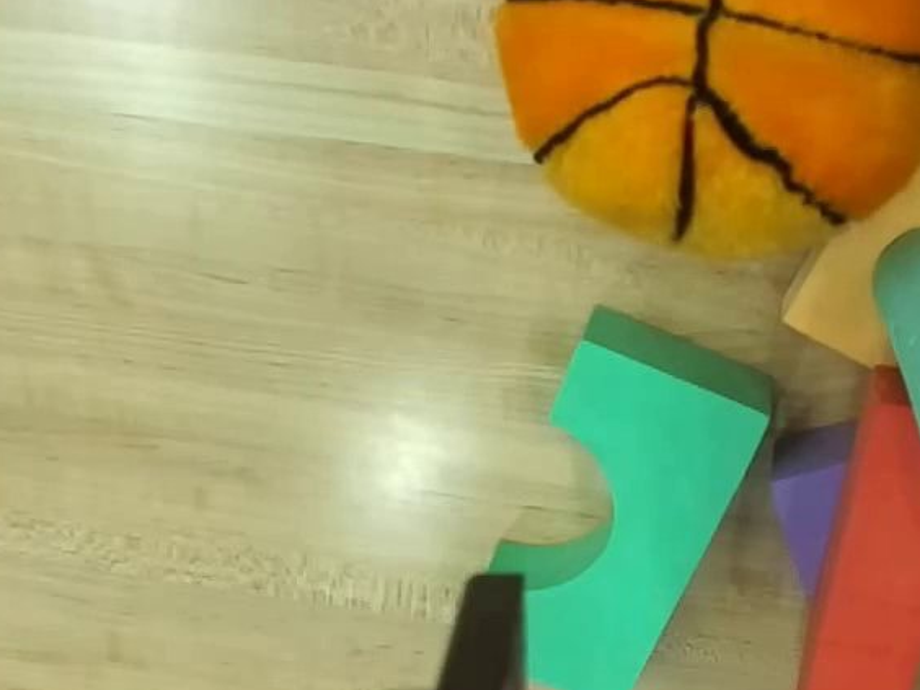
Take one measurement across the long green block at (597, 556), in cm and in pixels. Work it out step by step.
Actual size ≈ 15.3 cm
Endpoints: (543, 682), (691, 343)
Size in pixels = √((691 − 543)² + (682 − 343)²) = 370 px
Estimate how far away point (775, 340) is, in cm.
45.7
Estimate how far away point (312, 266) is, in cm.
46.8
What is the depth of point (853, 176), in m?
0.343
